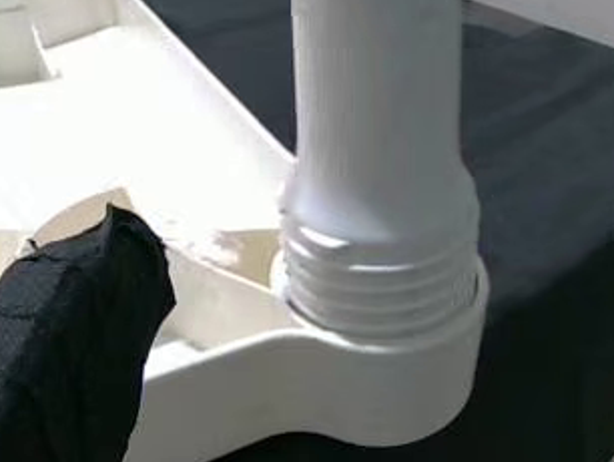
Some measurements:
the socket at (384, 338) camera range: 20.5 cm.
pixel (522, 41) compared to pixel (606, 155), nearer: Pixel (606, 155).
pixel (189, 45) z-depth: 41.5 cm.
